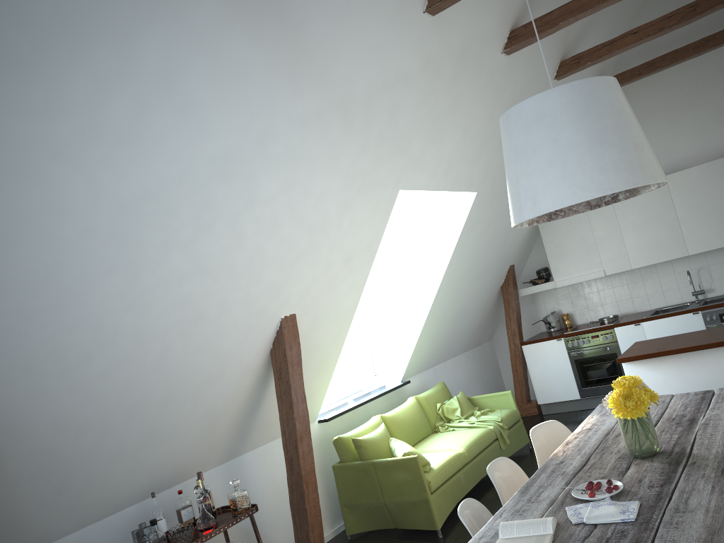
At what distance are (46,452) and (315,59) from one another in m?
2.48

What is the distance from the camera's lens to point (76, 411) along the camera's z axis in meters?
3.21

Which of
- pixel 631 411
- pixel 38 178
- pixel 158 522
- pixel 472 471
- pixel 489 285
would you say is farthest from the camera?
pixel 489 285

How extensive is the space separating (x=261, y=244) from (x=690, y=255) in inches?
219

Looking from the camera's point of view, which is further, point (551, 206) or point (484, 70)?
point (484, 70)

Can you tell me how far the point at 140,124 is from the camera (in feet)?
8.99

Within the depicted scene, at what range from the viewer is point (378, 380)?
6661 mm

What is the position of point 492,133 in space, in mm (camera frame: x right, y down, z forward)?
(1172, -1236, 5635)

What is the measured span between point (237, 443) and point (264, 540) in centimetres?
77

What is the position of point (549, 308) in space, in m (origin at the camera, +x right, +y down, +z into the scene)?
(2.45, 0.48, 8.17)

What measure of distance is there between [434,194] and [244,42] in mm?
2756

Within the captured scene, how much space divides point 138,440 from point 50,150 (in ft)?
6.31

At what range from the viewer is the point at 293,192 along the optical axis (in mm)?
3786

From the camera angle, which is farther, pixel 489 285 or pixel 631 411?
pixel 489 285

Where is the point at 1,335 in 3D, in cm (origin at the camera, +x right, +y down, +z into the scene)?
(-154, 27, 268)

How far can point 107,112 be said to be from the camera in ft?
8.51

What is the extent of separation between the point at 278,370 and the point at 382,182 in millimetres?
1536

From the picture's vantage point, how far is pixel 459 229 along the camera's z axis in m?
6.10

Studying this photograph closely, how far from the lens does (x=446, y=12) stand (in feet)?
13.8

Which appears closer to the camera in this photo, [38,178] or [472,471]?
[38,178]

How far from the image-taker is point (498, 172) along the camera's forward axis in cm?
616

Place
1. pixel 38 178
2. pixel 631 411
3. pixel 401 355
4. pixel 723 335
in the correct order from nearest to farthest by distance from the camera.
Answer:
pixel 38 178
pixel 631 411
pixel 723 335
pixel 401 355

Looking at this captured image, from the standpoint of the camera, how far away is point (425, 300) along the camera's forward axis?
20.9ft
